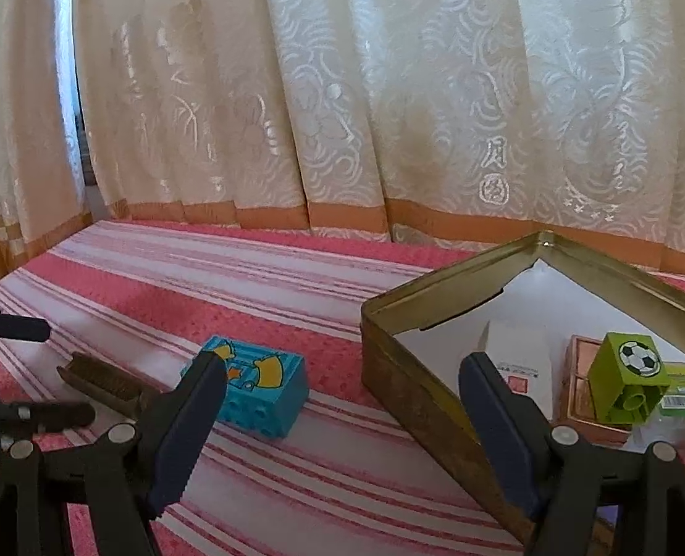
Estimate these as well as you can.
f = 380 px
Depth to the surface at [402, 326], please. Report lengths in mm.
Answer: 243 mm
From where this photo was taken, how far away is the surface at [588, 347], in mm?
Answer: 200 mm
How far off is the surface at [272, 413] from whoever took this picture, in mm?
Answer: 186 mm
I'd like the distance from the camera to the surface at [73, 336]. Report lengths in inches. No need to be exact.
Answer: 11 in
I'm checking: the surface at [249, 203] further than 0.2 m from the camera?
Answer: Yes
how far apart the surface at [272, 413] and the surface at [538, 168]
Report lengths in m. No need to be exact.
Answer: 0.32 m
